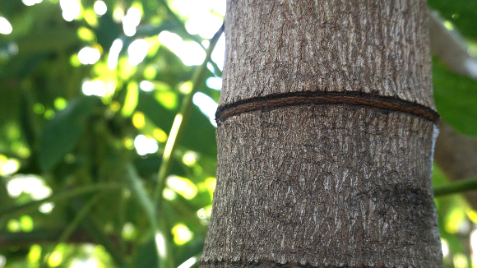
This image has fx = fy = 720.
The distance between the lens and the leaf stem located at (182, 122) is 0.280 m.
